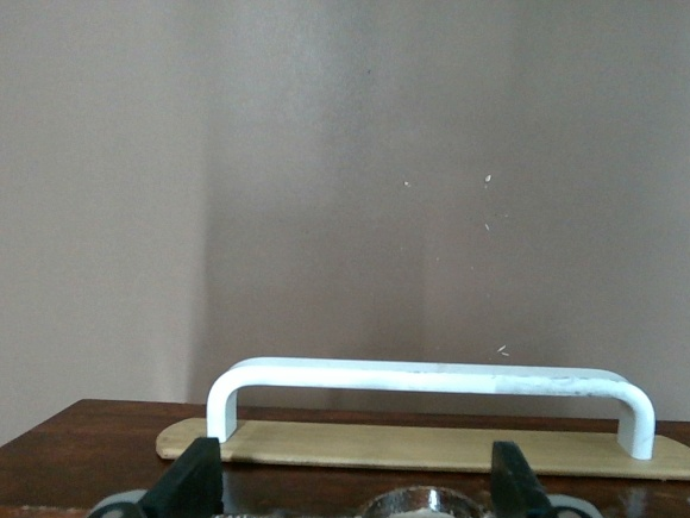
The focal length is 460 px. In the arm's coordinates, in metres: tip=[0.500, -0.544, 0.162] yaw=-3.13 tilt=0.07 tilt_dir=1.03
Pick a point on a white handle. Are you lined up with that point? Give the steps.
White handle: pixel (259, 372)
Spot straight below the gripper: (379, 342)
Error right in the picture ≈ -0.042 m
Error up in the picture ≈ 0.024 m, ignoring height (the point only appears below the landing spot because of the viewpoint)
Picture right, in the arm's axes = (cos(yaw), sin(yaw)) = (cos(-3.13), sin(-3.13)) = (-1.000, -0.012)
Picture up, in the arm's axes = (-sin(yaw), cos(yaw)) = (0.012, -1.000)
Move = error right × picture right + error up × picture up = -0.042 × (-1.000, -0.012) + 0.024 × (0.012, -1.000) = (0.042, -0.023) m
New position = tip + move = (0.500, -0.544) + (0.042, -0.023) = (0.542, -0.567) m
Length of the move = √(0.042² + (-0.023)²) = 0.048 m
Lined up (within 0.02 m)? 0.048 ≥ 0.02, so no
